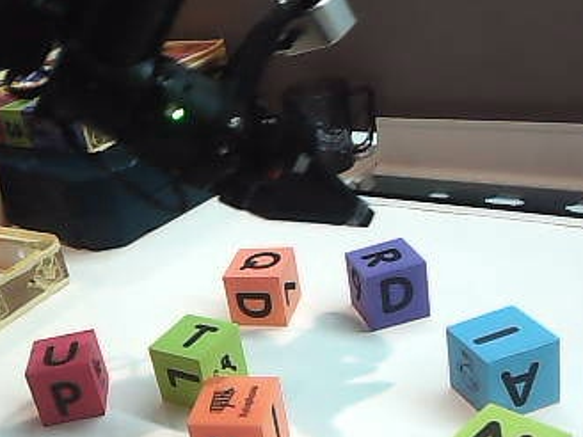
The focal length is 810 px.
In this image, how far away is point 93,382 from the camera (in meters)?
0.592

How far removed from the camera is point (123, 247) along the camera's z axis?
2.891ft

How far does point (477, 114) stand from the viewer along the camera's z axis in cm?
93.1

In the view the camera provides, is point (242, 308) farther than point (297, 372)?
Yes

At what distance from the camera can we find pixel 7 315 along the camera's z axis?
76.3 centimetres

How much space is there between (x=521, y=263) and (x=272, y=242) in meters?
0.242

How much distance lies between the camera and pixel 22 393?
64.9 centimetres

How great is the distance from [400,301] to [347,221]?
0.189 m

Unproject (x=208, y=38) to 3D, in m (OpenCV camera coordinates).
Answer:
(-0.110, -0.238, 1.085)

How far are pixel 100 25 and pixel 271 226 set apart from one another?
1.587 feet

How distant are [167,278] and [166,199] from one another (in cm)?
14.3

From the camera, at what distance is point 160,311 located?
2.424 feet

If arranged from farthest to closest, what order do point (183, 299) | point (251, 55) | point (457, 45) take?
point (457, 45) → point (183, 299) → point (251, 55)

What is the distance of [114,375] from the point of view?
0.652 meters

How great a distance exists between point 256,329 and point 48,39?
0.354 meters

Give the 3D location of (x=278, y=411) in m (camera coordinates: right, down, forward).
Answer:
(-0.008, 0.126, 0.523)

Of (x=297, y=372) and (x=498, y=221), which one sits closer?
(x=297, y=372)

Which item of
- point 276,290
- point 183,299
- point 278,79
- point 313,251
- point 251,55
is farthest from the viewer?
point 278,79

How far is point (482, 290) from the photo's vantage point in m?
0.692

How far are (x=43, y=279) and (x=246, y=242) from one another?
21.2 cm

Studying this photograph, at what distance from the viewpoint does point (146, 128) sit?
427 millimetres

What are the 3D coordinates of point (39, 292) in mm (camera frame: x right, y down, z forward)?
(-254, 74, 794)

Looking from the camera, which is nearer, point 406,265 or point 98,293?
point 406,265
